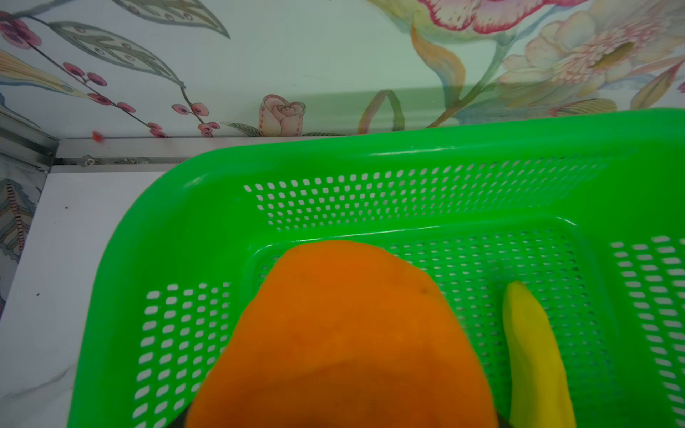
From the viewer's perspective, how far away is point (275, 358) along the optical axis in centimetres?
5.7

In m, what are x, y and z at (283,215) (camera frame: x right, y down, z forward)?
(-0.043, 0.006, 0.185)

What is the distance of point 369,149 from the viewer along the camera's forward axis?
5.32 inches

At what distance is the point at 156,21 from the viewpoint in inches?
6.23

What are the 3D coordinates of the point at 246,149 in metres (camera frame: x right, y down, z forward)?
(-0.053, -0.031, 0.137)

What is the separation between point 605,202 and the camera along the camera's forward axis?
18.2 centimetres

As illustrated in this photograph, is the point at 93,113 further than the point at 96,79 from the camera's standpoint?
Yes

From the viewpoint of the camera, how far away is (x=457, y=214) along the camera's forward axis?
8.15 inches

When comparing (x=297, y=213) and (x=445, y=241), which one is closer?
(x=297, y=213)

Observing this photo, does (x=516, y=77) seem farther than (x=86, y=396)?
Yes

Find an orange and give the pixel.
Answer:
[345,334]

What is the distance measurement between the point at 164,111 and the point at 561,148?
32.2 cm

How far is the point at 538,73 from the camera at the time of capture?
0.665 feet

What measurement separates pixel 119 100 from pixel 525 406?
0.398m

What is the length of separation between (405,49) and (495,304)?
0.669 feet

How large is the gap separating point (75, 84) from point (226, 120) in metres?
0.118

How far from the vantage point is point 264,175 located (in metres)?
0.139

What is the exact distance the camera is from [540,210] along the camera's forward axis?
0.690ft
